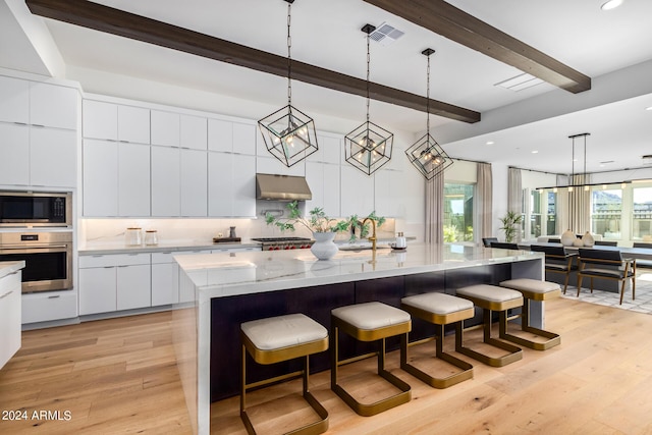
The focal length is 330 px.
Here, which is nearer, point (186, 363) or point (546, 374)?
point (186, 363)

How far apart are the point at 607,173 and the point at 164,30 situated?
12694 millimetres

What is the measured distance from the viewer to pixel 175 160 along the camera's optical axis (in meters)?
4.70

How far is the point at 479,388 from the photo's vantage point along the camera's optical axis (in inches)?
96.7

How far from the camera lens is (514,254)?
349 centimetres

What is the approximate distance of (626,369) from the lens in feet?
9.12

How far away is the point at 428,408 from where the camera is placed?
7.22ft

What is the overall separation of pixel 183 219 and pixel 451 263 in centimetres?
401

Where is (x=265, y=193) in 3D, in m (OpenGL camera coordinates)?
(-0.95, 0.38, -5.16)

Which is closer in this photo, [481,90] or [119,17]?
[119,17]

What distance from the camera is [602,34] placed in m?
3.35

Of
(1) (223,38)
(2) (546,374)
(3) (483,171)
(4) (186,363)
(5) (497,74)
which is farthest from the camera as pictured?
(3) (483,171)

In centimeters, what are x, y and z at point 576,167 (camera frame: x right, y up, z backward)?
(745, 149, -980)

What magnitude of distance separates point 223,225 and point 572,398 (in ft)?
15.8

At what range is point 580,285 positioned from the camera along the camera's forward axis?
554 centimetres

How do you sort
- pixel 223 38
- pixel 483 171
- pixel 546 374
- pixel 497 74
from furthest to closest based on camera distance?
pixel 483 171, pixel 497 74, pixel 223 38, pixel 546 374

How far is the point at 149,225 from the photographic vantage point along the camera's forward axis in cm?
491

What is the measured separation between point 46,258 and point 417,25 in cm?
471

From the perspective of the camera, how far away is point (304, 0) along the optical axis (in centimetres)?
288

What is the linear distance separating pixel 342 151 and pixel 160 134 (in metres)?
3.12

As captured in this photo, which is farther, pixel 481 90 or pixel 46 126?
pixel 481 90

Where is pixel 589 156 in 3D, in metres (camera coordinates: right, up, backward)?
(6.35, 1.47, -7.93)

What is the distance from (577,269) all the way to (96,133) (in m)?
7.95
